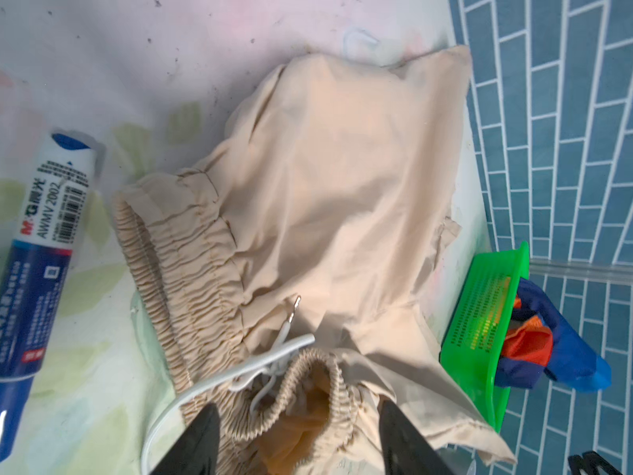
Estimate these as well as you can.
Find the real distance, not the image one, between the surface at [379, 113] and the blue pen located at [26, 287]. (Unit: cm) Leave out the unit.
31.9

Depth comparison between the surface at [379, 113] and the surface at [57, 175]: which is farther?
surface at [379, 113]

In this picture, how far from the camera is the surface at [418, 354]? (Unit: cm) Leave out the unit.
39.3

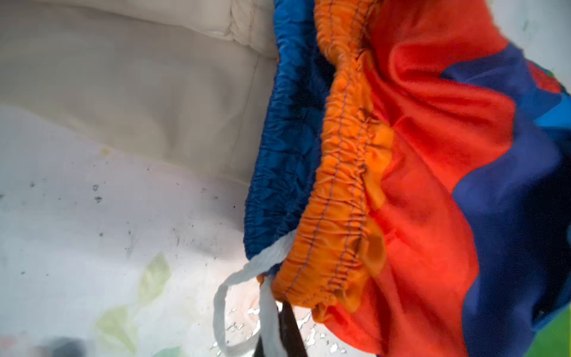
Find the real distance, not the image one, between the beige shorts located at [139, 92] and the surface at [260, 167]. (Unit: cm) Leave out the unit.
8.1

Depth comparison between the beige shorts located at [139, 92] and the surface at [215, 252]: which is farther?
surface at [215, 252]

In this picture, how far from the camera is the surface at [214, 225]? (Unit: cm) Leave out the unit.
13.9

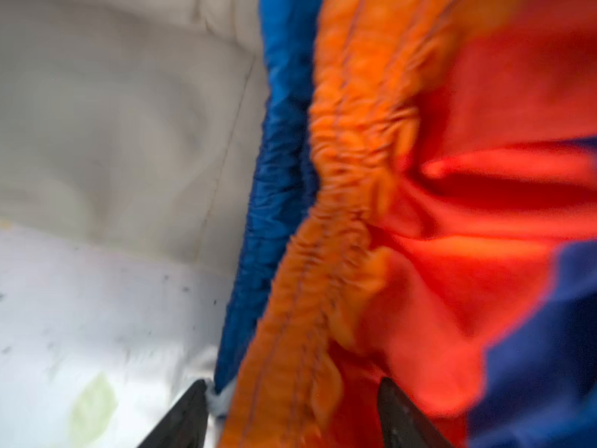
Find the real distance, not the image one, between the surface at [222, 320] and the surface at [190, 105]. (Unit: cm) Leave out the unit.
8.9

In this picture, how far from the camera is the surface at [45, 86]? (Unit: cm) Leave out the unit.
9.2

